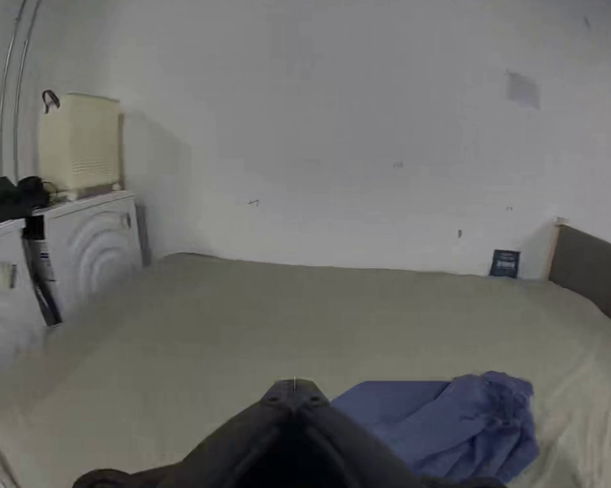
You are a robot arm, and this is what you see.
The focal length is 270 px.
How far do you reckon the surface at 401,120 is from the surface at 375,138? Round it. approx. 15 cm
What's farther from the viewpoint: the surface at 472,160 or the surface at 168,175? the surface at 168,175
How far does the surface at 224,103 lie from the point of view of this shot? Round it. approx. 114 cm
